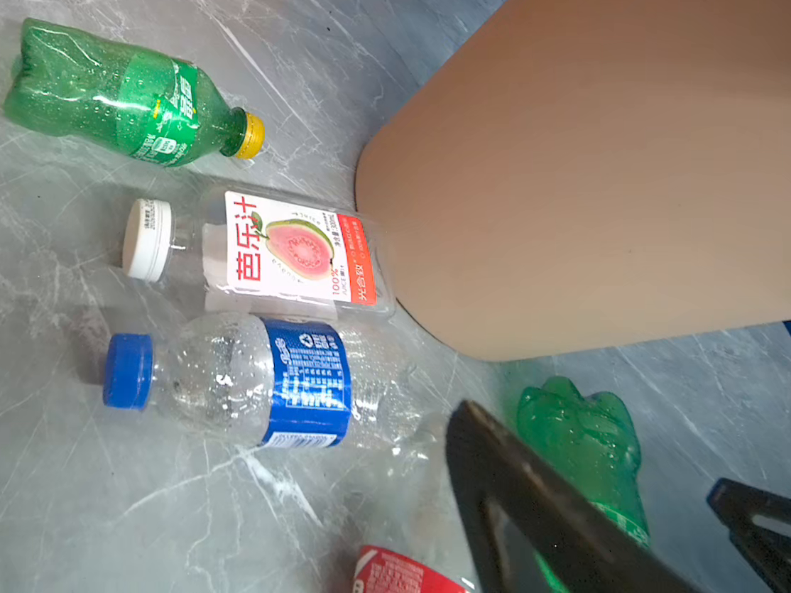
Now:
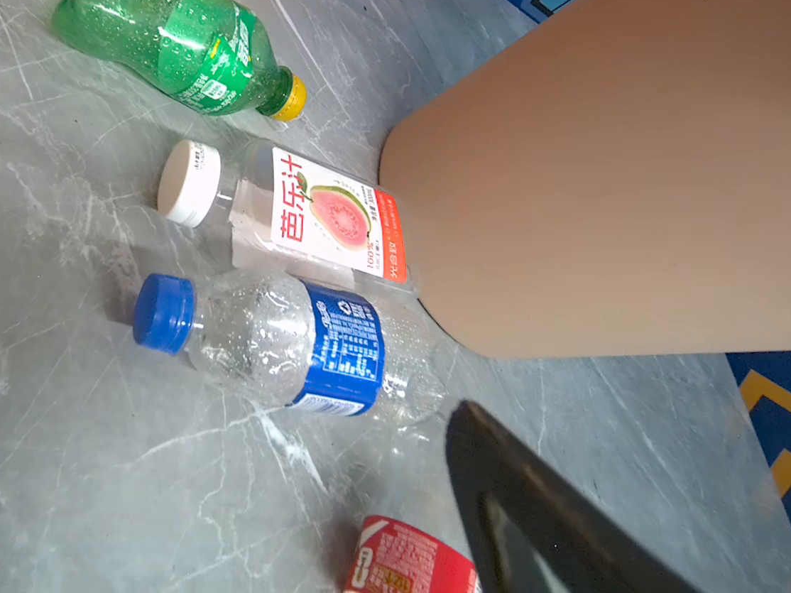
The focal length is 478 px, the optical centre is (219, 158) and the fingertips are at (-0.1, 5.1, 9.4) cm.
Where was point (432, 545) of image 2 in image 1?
[418, 571]
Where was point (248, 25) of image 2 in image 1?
[189, 79]
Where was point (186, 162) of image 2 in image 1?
[138, 222]
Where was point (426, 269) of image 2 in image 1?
[409, 283]
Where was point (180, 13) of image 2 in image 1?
[118, 83]
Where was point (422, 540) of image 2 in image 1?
[408, 567]
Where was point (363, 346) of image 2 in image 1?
[327, 377]
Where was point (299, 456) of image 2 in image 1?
[290, 492]
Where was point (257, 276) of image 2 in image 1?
[219, 320]
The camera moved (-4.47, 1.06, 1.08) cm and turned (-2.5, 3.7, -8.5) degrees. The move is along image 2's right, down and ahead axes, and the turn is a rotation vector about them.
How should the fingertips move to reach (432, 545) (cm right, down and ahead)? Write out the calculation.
Same point in image 1: (418, 571)
Lens distortion: small
With the camera's turn undone = (418, 571) rotated by (2.5, -3.7, 8.5) degrees = (319, 549)
Parallax in x = 319 - 432 = -113 px
Pixels from centre = 319 - 219 = 100 px
Depth = (focal length * move right - pixels from centre * move ahead) / parallax = (478 * (-4.47) - 100 * 1.08) / (-113) = (-2136.66 - 108) / (-113) = -2244.66 / (-113) = 19.9 cm
Right of the camera ~ 8.9 cm
Down from the camera ~ 15.1 cm
Offset = (right, down, depth) - fingertips = (8.9, 15.1, 19.9) - (-0.1, 5.1, 9.4) = (9.0, 10.0, 10.5) cm
Between the fingers? no
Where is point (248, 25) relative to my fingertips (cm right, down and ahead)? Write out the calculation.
Same point in image 1: (189, 79)
Lens distortion: small
With the camera's turn undone = (189, 79) rotated by (2.5, -3.7, 8.5) degrees = (171, 51)
Parallax in x = 171 - 248 = -77 px
Pixels from centre = 171 - 219 = -48 px
Depth = (focal length * move right - pixels from centre * move ahead) / parallax = (478 * (-4.47) - (-48) * 1.08) / (-77) = (-2136.66 - (-51.84)) / (-77) = -2084.82 / (-77) = 27.1 cm
Right of the camera ~ 1.6 cm
Down from the camera ~ -7.1 cm
Offset = (right, down, depth) - fingertips = (1.6, -7.1, 27.1) - (-0.1, 5.1, 9.4) = (1.7, -12.2, 17.7) cm
Between the fingers? no
